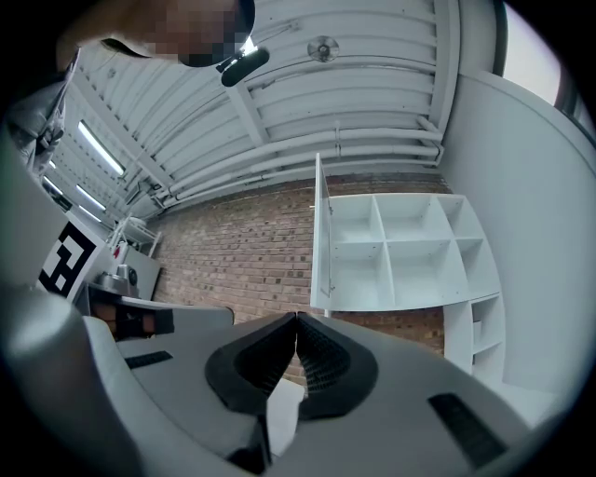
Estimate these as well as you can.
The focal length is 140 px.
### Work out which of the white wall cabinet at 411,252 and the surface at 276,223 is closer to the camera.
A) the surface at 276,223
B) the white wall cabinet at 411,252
B

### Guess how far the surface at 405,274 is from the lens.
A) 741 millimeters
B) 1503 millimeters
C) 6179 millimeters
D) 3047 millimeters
A

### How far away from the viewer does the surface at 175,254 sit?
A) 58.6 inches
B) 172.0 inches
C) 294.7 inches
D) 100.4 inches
A

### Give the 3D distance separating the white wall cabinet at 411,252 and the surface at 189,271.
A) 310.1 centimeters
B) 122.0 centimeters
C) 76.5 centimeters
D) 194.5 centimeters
D

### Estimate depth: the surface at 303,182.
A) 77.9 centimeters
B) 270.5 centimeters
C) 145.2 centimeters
C

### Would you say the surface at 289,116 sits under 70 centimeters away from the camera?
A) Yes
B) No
B

